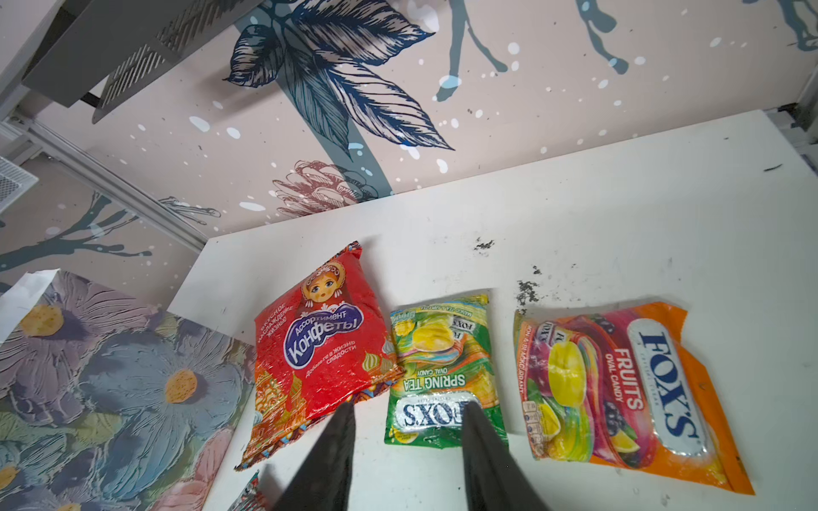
The large red packet at (325, 348): left or right of the hand? -> left
What's the camera depth reading for the green packet at (439, 332) in cm? -> 33.9
how far do the fingers have to go forward to get to the large red packet at (325, 348)
(in cm) -> 20.9
right shift needed to reach the green packet at (439, 332)? Write 1 for yes and 0 for no. -> 1
